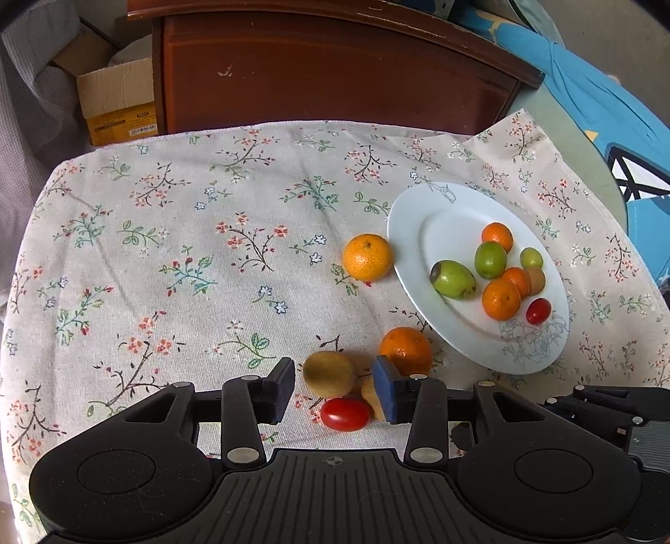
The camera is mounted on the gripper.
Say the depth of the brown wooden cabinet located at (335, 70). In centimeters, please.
26.6 centimeters

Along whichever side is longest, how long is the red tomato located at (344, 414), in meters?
0.029 meters

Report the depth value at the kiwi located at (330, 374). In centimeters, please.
16.3 centimeters

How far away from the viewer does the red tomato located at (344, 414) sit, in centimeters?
15.6 centimeters

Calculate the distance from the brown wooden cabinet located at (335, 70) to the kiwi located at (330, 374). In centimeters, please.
29.0 centimeters

